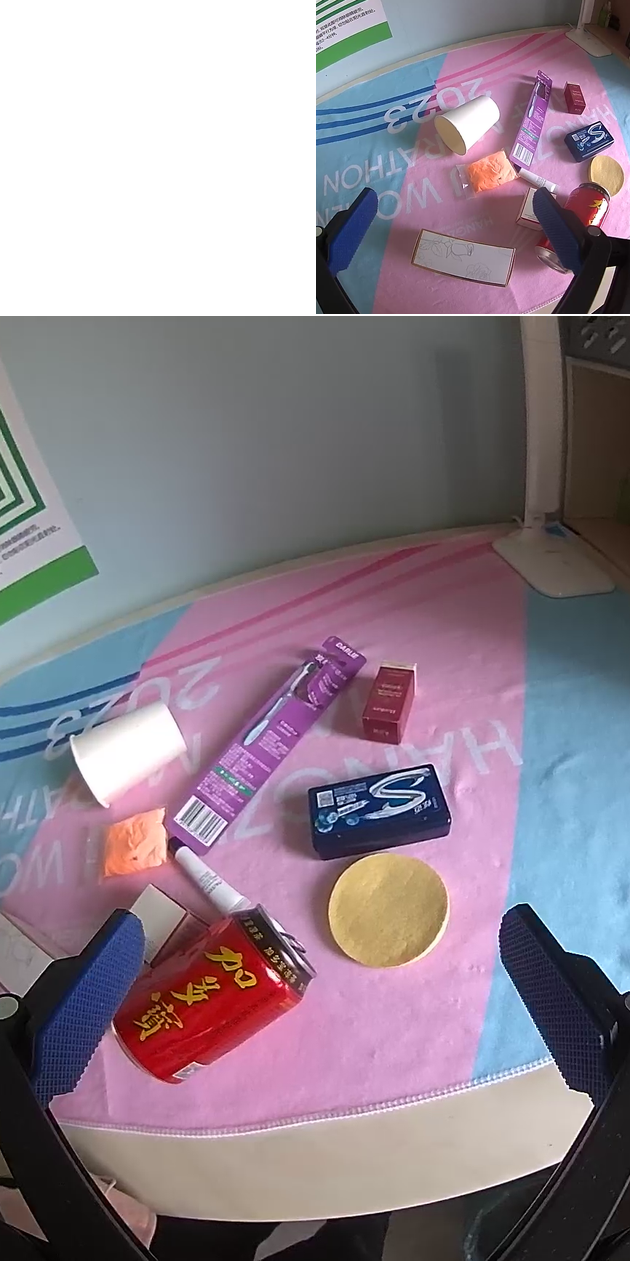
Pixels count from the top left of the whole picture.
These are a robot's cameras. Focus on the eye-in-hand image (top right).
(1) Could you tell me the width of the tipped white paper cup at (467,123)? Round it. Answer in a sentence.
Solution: That'd be about 6cm.
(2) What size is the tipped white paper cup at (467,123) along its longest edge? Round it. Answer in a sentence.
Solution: That's around 10cm.
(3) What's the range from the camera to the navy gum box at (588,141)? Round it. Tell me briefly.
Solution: Estimated at 27cm.
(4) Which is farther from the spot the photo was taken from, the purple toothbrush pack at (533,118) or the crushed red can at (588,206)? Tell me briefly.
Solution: Looks like the purple toothbrush pack.
